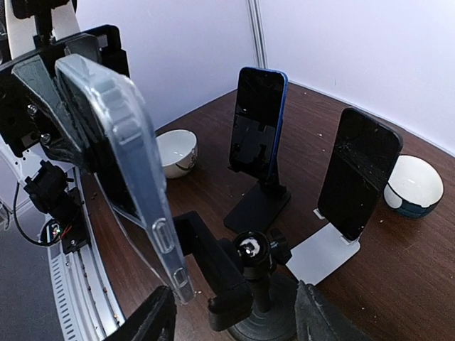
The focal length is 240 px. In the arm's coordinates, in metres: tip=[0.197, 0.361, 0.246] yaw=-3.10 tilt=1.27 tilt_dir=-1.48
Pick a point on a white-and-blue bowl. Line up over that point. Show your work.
White-and-blue bowl: at (414, 188)
Where the gripper would land: (238, 304)
Gap right in the image ≈ 0.297 m
Gap up in the image ≈ 0.203 m
Image right, in the arm's axes = (cos(yaw), sin(yaw)) = (cos(-3.10), sin(-3.10)) = (-0.999, -0.042)
Image up, in the arm's axes = (-sin(yaw), cos(yaw)) = (0.042, -0.999)
Move = gap right · image right + gap up · image up = 0.297 · (-0.999, -0.042) + 0.203 · (0.042, -0.999) = (-0.288, -0.215) m
Goal = tip + move = (0.197, 0.361) + (-0.288, -0.215) = (-0.091, 0.146) m
Distance to move = √((-0.288)² + (-0.215)²) = 0.359 m
Lined up before moving (within 0.02 m)? 0.359 ≥ 0.02, so no
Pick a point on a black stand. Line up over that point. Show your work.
Black stand: at (261, 205)
Where the gripper would land: (238, 304)
Gap right in the image ≈ 0.011 m
Gap up in the image ≈ 0.233 m
Image right, in the arm's axes = (cos(yaw), sin(yaw)) = (cos(-3.10), sin(-3.10)) = (-0.999, -0.042)
Image up, in the arm's axes = (-sin(yaw), cos(yaw)) = (0.042, -0.999)
Move = gap right · image right + gap up · image up = 0.011 · (-0.999, -0.042) + 0.233 · (0.042, -0.999) = (-0.001, -0.233) m
Goal = tip + move = (0.197, 0.361) + (-0.001, -0.233) = (0.196, 0.128) m
Distance to move = √((-0.001)² + (-0.233)²) = 0.233 m
Lined up before moving (within 0.02 m)? 0.233 ≥ 0.02, so no
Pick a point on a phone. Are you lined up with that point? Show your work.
Phone: at (263, 88)
Where the gripper would land: (238, 304)
Gap right in the image ≈ 0.037 m
Gap up in the image ≈ 0.249 m
Image right, in the arm's axes = (cos(yaw), sin(yaw)) = (cos(-3.10), sin(-3.10)) = (-0.999, -0.042)
Image up, in the arm's axes = (-sin(yaw), cos(yaw)) = (0.042, -0.999)
Move = gap right · image right + gap up · image up = 0.037 · (-0.999, -0.042) + 0.249 · (0.042, -0.999) = (-0.027, -0.250) m
Goal = tip + move = (0.197, 0.361) + (-0.027, -0.250) = (0.170, 0.111) m
Distance to move = √((-0.027)² + (-0.250)²) = 0.251 m
Lined up (within 0.02 m)? 0.251 ≥ 0.02, so no
